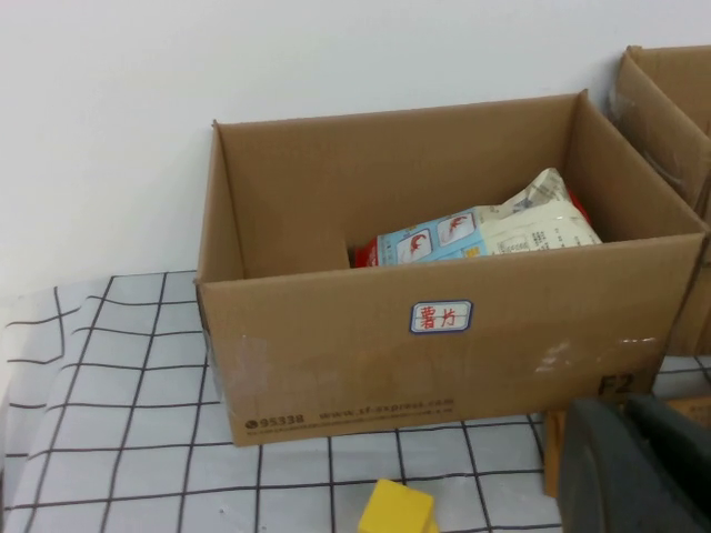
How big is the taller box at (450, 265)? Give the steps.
Actual size: about 30.1 cm
Edges: (198, 287), (701, 244)
Size in the image = sqrt((701 - 198)^2 + (287 - 244)^2) = 505 px
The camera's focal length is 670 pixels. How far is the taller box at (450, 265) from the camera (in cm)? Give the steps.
Distance from the camera = focal length * actual size / size in the image = 670 * 30.1 / 505 = 39.9 cm
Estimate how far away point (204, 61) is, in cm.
51.9
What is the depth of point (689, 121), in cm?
45.2
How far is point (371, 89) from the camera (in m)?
0.55
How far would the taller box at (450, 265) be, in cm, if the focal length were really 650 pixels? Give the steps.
Distance from the camera = focal length * actual size / size in the image = 650 * 30.1 / 505 = 38.7 cm
